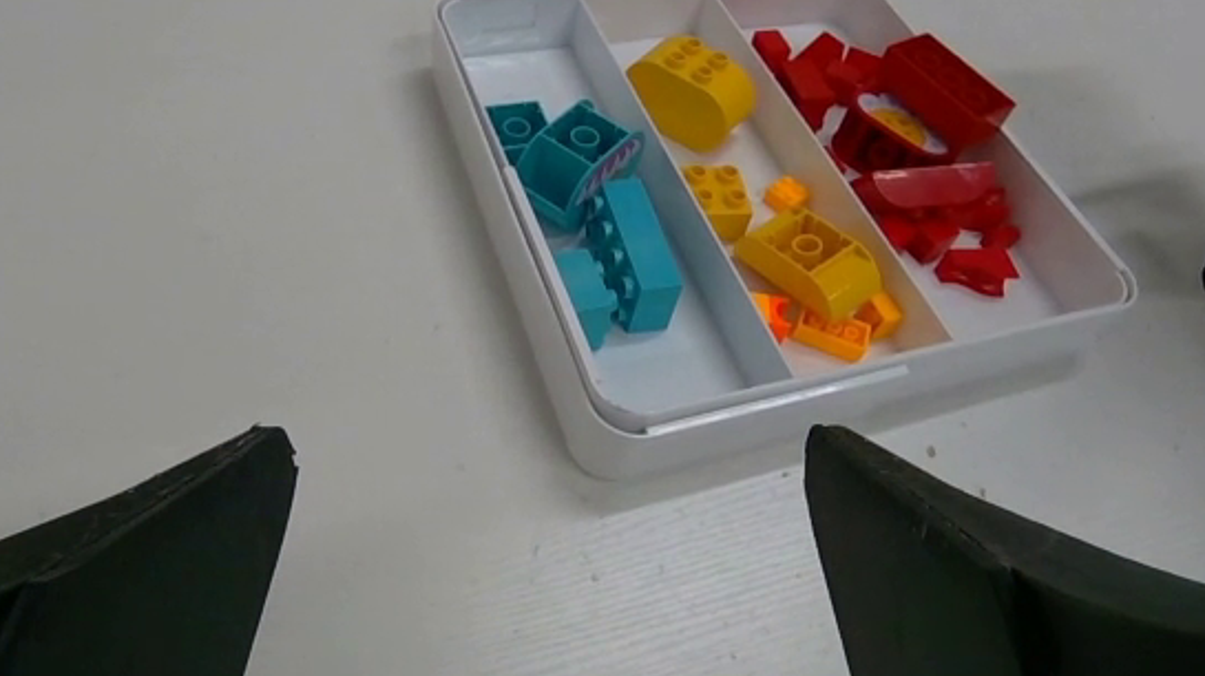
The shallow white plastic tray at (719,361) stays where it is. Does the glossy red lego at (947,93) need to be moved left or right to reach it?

left

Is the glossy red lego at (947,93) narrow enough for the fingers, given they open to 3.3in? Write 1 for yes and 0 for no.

1

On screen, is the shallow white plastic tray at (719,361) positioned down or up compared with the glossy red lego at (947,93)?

down

